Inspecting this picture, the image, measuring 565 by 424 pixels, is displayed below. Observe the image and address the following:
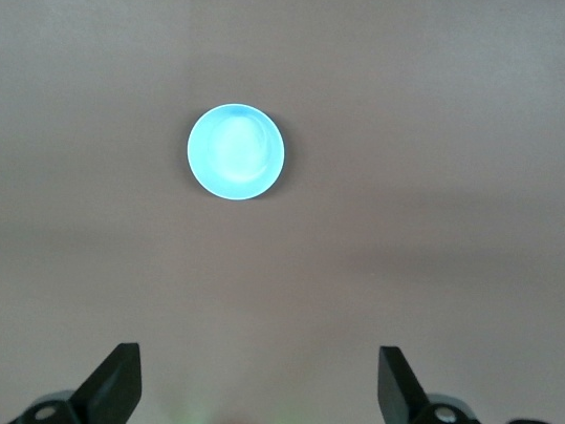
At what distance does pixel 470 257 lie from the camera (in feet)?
1.936

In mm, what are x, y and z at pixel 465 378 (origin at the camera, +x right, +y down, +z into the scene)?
(298, 270, 651)

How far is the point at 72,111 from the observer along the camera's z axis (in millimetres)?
530

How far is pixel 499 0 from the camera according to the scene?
0.491 meters

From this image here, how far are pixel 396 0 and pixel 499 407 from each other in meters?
0.653

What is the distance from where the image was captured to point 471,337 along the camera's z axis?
24.77 inches

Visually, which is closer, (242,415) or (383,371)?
(383,371)

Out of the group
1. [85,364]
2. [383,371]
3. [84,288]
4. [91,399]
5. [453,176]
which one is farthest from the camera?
[85,364]

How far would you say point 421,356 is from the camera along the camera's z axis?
0.639 m

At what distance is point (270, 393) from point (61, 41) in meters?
0.589

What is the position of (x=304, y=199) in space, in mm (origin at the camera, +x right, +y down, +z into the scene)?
(31, -17, 565)

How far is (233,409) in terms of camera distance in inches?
26.34

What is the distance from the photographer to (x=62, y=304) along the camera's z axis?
612mm

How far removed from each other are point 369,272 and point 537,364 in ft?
1.074

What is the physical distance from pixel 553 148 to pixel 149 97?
0.548 m

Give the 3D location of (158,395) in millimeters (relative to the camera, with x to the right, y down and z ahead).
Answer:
(-200, 297, 661)

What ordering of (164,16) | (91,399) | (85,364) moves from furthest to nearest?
(85,364) → (164,16) → (91,399)

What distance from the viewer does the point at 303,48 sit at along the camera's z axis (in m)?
0.508

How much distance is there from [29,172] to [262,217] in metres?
0.322

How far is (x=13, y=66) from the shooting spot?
51.4 centimetres

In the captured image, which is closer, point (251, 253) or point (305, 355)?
point (251, 253)

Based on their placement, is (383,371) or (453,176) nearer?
(383,371)

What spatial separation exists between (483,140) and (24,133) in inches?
24.19
